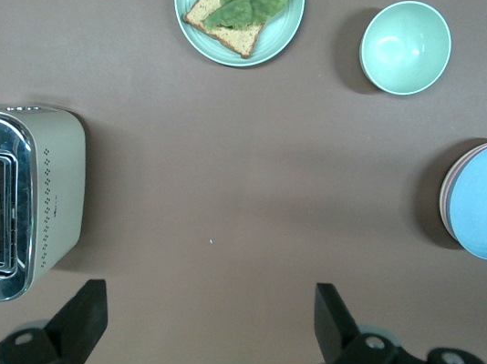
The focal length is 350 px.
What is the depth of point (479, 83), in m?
0.582
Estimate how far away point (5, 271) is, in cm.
45.5
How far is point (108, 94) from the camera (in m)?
0.580
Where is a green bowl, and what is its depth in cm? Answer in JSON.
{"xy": [406, 45], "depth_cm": 55.8}
